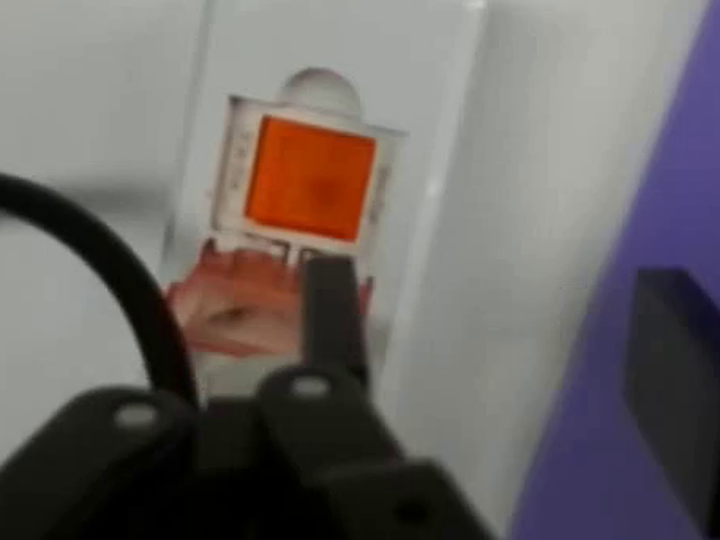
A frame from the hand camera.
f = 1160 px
(1) Now determine: the spot at pixel (613, 182) or the spot at pixel (229, 13), which is farther from the camera?
A) the spot at pixel (229, 13) B) the spot at pixel (613, 182)
Solution: B)
(2) depth from camera for the orange switch at (311, 177)
A) 21.2 centimetres B) 13.7 centimetres
Solution: A)
(3) Say how far the spot at pixel (229, 13) is from the orange switch at (311, 177).
A) 5.0 centimetres B) 2.2 centimetres C) 1.5 centimetres D) 3.3 centimetres
Solution: D)
(4) what's the real distance the spot at pixel (305, 360) to the spot at pixel (318, 131)
A) 14.4 centimetres B) 8.0 centimetres C) 25.9 centimetres
Solution: B)
(5) Tell me by how much the spot at pixel (234, 7) is farther from the camera than the spot at pixel (305, 360).
A) 3.0 centimetres B) 13.1 centimetres C) 6.3 centimetres D) 27.5 centimetres
Solution: C)
(6) What is the distance between the spot at pixel (234, 7) and the spot at pixel (375, 476), measured point to point?
A) 11.9 centimetres B) 20.0 centimetres C) 33.5 centimetres D) 56.1 centimetres
Solution: A)
(7) i need the depth for the spot at pixel (318, 131)
A) 29.7 centimetres B) 10.5 centimetres C) 21.0 centimetres D) 14.8 centimetres
Solution: C)
